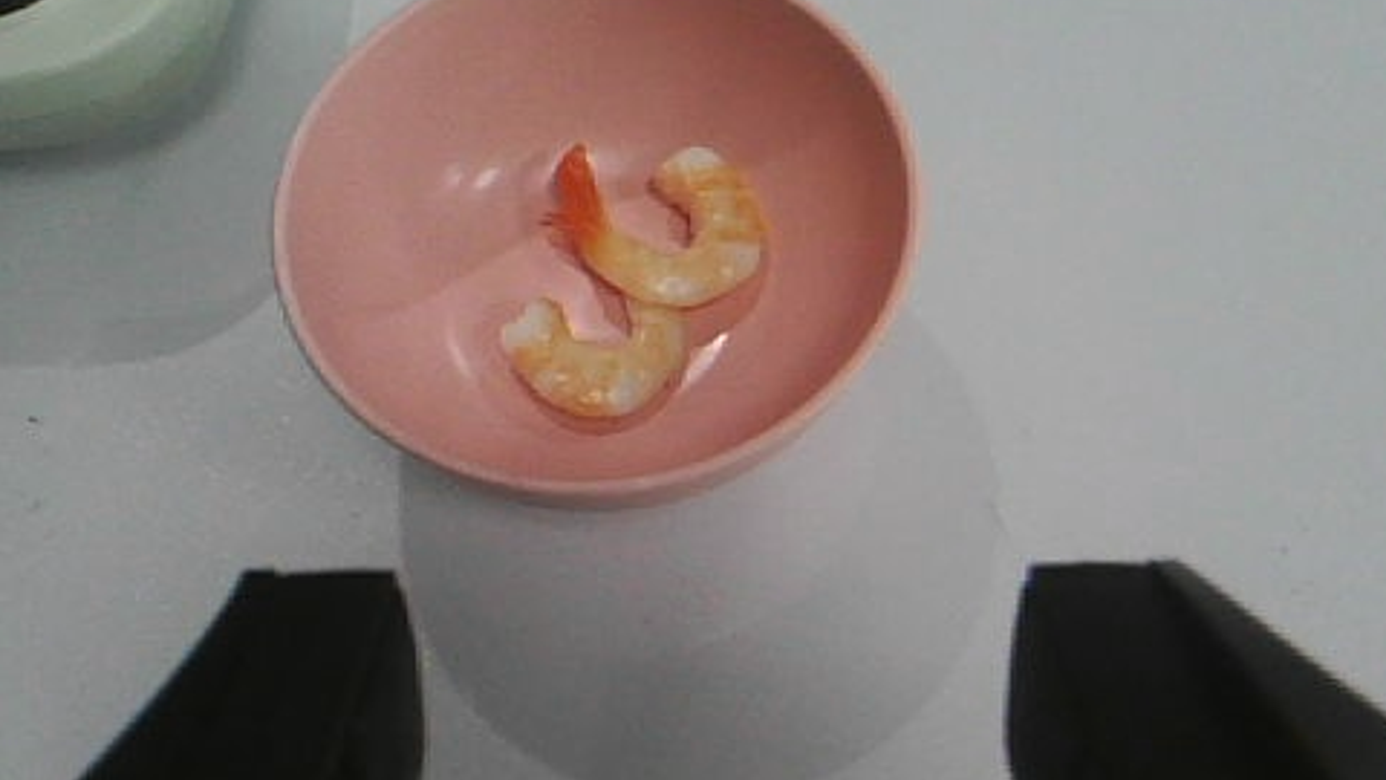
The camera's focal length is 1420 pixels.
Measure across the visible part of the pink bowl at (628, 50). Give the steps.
True size ≈ 13.1 cm
Edge pixels: (313, 107), (879, 333)
Apparent size = sqrt((879 - 313)^2 + (333 - 107)^2) = 609 px
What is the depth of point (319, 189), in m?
0.306
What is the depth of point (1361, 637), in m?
0.307
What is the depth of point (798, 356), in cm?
31.8
